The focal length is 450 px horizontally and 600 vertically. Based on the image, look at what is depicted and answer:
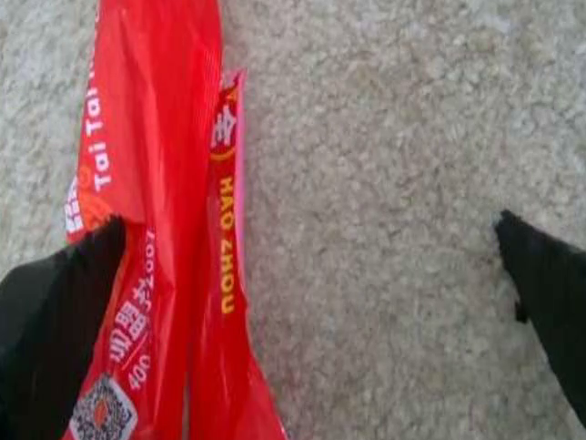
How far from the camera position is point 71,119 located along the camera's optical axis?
0.546 ft

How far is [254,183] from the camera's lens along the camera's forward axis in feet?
0.446

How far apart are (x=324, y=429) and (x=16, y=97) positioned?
0.527 ft

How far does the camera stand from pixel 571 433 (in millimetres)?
98

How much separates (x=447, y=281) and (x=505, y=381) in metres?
0.021

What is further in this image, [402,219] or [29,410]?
[402,219]

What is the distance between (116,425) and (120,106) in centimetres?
6.6

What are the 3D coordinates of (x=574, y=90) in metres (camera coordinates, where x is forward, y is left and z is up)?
(0.112, -0.069, 0.024)

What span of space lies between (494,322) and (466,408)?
0.055 feet

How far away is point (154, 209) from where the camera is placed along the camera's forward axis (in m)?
0.119

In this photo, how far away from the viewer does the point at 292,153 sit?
0.134 m

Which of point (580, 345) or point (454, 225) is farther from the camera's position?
point (454, 225)

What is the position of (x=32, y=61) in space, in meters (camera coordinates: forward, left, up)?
(0.181, 0.109, 0.050)

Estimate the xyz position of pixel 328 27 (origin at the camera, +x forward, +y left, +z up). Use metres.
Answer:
(0.138, -0.011, 0.044)

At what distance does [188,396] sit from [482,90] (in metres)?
0.098

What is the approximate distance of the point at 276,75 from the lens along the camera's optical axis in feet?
0.463

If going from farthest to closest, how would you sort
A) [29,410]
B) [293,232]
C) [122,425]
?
[293,232]
[122,425]
[29,410]

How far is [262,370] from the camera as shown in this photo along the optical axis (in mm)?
122

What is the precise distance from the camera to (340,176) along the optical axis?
0.127m

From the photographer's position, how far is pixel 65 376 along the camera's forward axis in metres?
0.089

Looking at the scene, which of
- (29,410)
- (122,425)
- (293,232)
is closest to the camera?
(29,410)

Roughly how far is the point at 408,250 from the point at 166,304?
0.064 meters

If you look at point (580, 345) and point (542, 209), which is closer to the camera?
point (580, 345)
